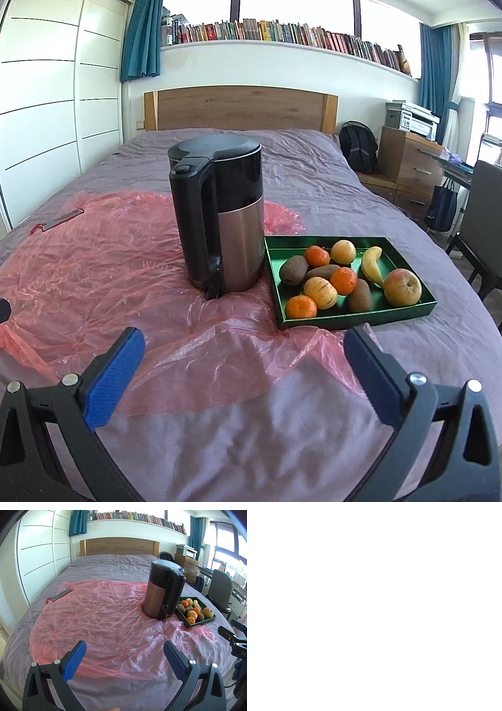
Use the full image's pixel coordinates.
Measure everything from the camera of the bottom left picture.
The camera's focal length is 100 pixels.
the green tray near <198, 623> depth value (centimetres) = 32.7
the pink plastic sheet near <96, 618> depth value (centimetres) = 36.7
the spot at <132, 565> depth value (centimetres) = 116.0
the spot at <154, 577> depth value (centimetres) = 30.5
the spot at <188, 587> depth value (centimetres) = 75.1
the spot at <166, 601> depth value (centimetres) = 32.4
